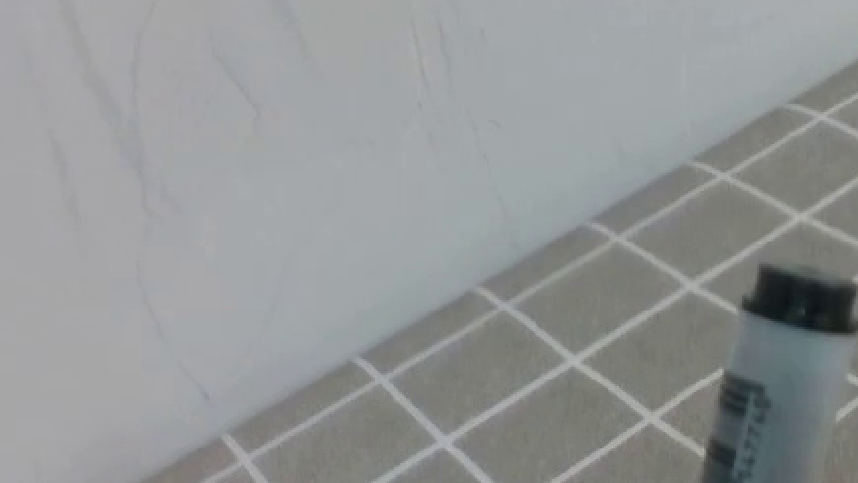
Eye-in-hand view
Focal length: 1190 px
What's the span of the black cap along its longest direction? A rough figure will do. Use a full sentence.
Tip to tip, the black cap measures about 1 centimetre.

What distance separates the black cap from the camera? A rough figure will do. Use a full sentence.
The depth at the black cap is 14 centimetres.

